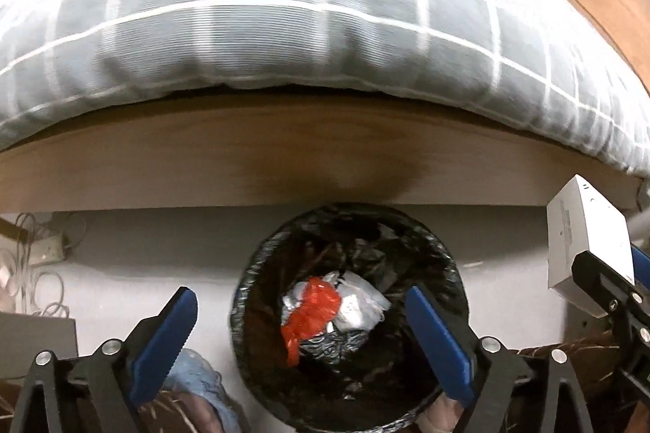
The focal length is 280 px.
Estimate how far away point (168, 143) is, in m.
0.189
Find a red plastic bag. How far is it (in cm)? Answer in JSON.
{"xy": [318, 306], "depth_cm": 38.5}
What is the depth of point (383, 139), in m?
0.200
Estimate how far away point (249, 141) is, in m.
0.198
